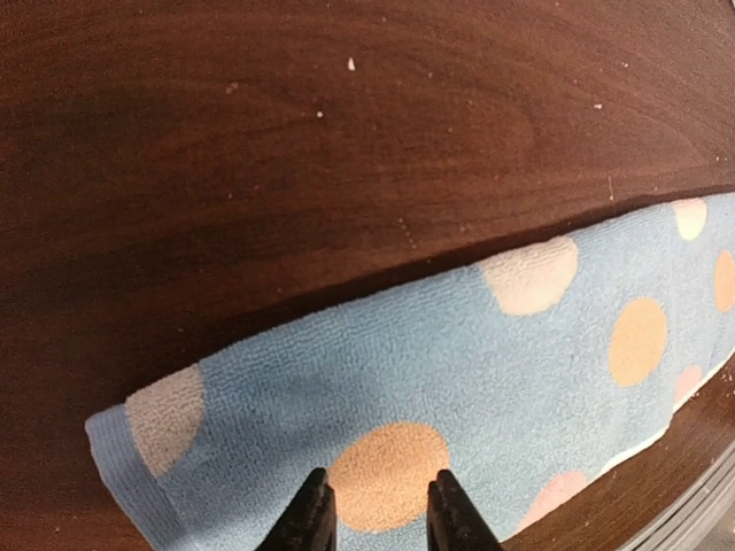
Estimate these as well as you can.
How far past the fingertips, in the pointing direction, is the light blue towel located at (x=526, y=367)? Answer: 5.0 centimetres.
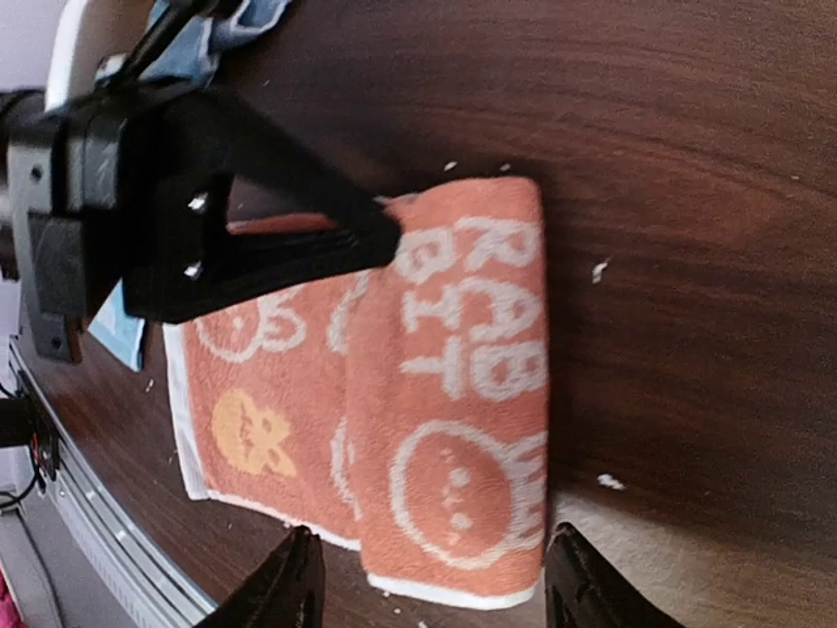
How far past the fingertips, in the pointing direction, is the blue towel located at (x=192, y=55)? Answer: 19.4 centimetres.
